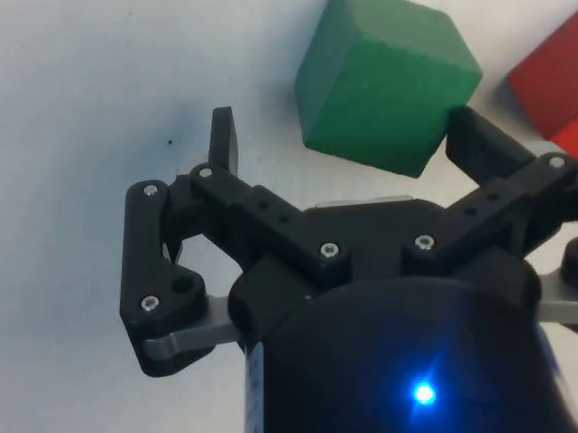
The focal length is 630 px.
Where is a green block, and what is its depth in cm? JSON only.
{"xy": [385, 77], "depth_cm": 22.2}
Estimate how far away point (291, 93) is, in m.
0.284
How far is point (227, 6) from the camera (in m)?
0.258
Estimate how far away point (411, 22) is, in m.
0.237
